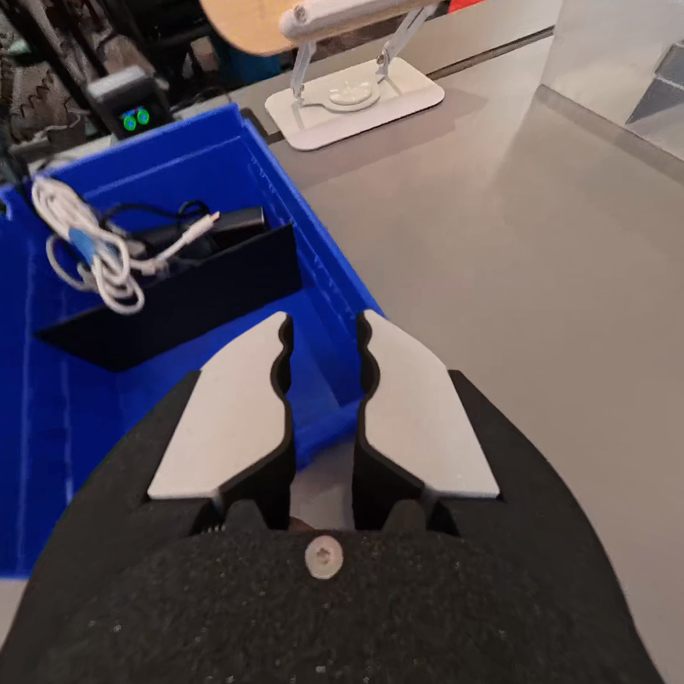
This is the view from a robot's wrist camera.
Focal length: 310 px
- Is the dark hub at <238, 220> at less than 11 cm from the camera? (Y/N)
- N.
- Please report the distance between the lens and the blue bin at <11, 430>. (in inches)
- 6.5 in.
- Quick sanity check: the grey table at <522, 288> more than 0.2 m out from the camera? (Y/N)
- Y.
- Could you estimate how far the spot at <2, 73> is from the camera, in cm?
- 150.5 cm.
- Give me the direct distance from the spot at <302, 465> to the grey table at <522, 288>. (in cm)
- 23.5 cm.
